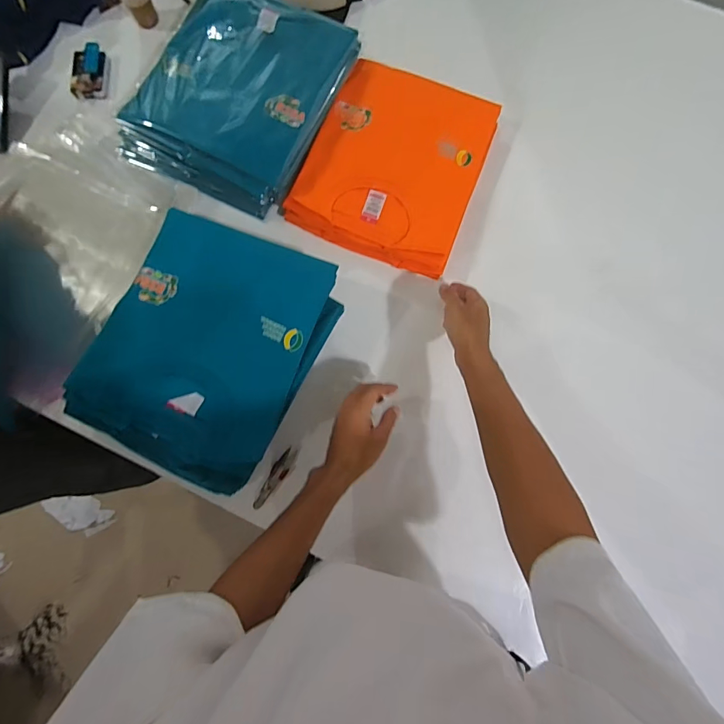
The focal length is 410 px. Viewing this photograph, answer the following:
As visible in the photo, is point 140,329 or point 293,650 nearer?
point 293,650

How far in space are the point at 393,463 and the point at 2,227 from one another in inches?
31.53

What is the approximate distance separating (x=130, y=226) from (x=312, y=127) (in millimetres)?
354

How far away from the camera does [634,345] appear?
1.08 m

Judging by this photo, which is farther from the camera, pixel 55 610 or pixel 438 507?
pixel 55 610

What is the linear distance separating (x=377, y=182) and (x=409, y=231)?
0.353 ft

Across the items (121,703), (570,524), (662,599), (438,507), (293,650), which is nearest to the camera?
(121,703)

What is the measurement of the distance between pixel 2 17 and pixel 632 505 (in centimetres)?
165.3

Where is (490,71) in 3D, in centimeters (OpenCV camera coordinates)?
(24.5, -55.6, 76.5)

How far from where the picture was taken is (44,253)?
776 mm

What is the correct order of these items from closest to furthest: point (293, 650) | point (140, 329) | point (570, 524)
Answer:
point (293, 650), point (570, 524), point (140, 329)

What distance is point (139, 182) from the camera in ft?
2.29

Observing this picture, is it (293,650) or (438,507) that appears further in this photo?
(438,507)

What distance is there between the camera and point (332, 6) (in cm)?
73.7

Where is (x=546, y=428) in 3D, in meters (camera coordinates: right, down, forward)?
(0.514, 0.184, 1.152)

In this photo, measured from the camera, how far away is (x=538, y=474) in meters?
0.45

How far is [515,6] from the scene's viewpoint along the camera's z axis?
2.556ft

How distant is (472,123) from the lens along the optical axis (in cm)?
69.0

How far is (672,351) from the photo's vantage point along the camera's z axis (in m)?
1.02

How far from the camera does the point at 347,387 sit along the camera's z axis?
2.209 feet

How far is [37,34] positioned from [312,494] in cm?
96.8

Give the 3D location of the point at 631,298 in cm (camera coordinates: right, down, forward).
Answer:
(70.6, -16.9, 107.5)

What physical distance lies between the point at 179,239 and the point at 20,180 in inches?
15.49
